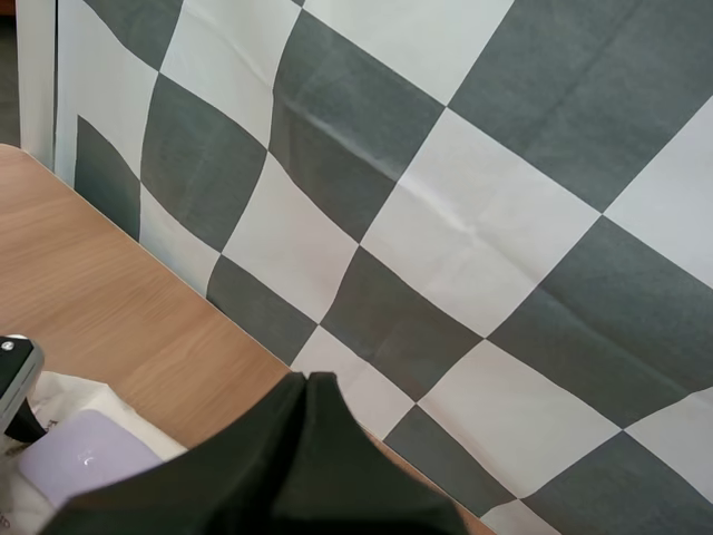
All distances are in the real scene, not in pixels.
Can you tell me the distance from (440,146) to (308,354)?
324mm

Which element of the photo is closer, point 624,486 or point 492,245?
point 492,245

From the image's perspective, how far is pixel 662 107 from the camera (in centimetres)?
30.9

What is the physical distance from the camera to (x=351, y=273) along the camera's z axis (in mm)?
481

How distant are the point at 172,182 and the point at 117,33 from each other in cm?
17.9

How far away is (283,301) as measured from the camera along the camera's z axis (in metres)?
0.557

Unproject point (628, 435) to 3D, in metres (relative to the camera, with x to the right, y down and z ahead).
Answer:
(0.257, 0.155, 0.407)

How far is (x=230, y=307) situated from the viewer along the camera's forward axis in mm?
591

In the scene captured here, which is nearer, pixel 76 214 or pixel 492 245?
pixel 492 245

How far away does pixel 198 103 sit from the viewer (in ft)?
1.621

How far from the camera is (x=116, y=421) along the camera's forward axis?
37.2cm

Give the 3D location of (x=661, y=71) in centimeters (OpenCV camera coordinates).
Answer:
(21.4, -14.2, 30.3)

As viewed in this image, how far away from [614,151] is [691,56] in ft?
0.238

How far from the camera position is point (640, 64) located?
306 mm

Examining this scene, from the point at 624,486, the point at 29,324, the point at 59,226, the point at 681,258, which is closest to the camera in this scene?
the point at 681,258

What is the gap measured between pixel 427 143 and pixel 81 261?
1.512 ft

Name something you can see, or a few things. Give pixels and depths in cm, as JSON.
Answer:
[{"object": "pack", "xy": [35, 475], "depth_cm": 32.9}]

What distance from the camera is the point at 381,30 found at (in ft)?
1.198
